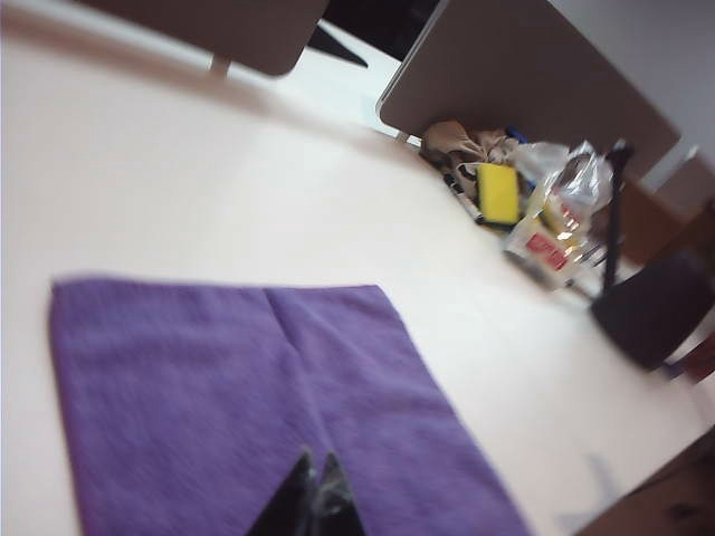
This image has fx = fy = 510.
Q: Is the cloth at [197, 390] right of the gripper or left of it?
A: Left
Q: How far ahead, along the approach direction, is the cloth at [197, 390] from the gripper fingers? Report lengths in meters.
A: 0.163 meters
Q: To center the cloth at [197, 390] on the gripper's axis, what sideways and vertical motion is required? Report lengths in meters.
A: 0.093 meters left / 0.129 meters down
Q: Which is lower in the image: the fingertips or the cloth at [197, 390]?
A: The fingertips
